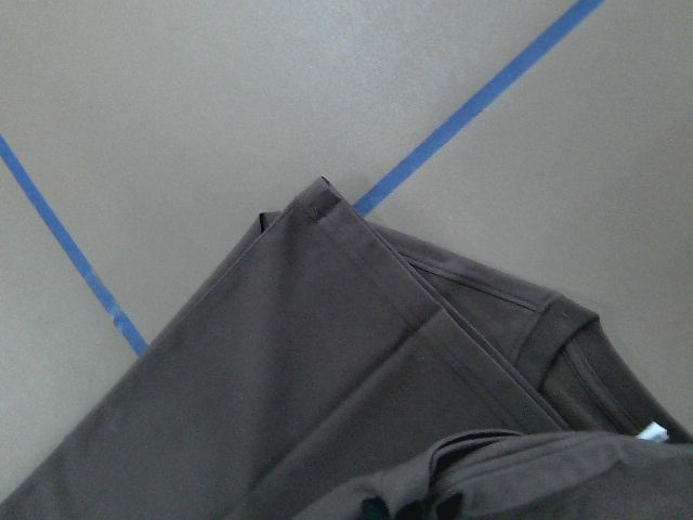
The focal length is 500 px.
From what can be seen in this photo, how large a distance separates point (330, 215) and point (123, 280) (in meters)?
0.150

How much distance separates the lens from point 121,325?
0.334 m

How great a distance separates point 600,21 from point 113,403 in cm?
37.5

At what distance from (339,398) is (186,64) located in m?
0.240

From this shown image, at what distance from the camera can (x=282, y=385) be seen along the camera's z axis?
0.299 m

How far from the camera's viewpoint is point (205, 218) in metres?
0.325

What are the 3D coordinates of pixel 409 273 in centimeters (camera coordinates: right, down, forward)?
(3.6, 0.9, 28.7)

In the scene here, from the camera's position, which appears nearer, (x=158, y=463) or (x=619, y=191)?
(x=619, y=191)

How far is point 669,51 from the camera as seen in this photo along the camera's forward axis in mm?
267

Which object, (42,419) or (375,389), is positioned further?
(42,419)

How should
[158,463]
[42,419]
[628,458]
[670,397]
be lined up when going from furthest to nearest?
[42,419] → [158,463] → [670,397] → [628,458]

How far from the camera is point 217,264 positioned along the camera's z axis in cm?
32.1

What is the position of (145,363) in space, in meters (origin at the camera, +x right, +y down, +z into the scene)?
(-0.131, 0.068, 0.325)

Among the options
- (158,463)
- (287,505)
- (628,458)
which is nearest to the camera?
(628,458)

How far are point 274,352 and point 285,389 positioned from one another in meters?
0.023

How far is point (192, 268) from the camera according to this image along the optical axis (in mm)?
325

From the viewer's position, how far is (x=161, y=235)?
332 millimetres

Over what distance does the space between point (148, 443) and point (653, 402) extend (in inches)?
11.57

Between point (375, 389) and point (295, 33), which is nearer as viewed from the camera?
point (375, 389)

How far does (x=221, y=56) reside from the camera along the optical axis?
1.088 ft

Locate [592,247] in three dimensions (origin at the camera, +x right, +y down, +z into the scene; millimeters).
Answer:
(132, -6, 269)

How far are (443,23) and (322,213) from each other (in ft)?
0.441

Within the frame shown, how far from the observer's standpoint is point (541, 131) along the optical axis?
0.280 meters
